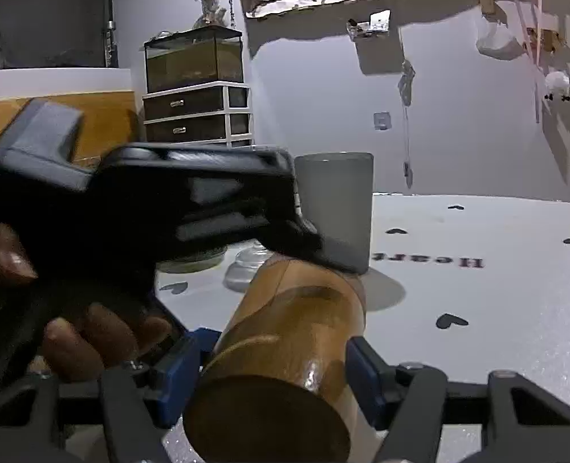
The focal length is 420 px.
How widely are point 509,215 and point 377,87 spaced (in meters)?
0.842

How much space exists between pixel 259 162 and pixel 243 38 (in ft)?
4.641

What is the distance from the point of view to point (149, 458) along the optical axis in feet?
0.186

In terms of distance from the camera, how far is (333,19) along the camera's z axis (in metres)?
1.264

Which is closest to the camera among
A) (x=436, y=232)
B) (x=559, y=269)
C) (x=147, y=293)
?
(x=147, y=293)

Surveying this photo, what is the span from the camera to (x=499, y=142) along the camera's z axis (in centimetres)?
116.5

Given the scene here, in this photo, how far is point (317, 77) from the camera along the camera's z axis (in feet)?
4.420

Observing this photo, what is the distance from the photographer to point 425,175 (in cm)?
129.4

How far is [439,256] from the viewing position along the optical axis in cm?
42.7

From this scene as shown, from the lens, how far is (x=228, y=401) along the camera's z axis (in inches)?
4.19

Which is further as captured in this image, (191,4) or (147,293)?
(191,4)

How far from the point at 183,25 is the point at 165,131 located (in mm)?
476

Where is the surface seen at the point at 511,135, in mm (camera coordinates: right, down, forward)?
(690, -298, 1143)

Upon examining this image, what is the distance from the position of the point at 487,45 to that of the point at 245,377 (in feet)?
4.318

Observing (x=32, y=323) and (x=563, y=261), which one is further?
(x=563, y=261)

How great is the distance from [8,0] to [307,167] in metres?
1.436

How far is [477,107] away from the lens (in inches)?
45.88

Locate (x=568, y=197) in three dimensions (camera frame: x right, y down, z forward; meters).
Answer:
(0.888, -0.112, 1.111)

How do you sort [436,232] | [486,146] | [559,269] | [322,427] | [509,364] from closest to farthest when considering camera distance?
[322,427] < [509,364] < [559,269] < [436,232] < [486,146]

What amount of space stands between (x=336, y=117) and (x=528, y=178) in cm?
65.2

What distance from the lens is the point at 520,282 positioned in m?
0.340

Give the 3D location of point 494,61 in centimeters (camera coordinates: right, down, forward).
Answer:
(63.5, -51.9, 110.2)

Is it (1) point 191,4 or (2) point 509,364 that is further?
(1) point 191,4
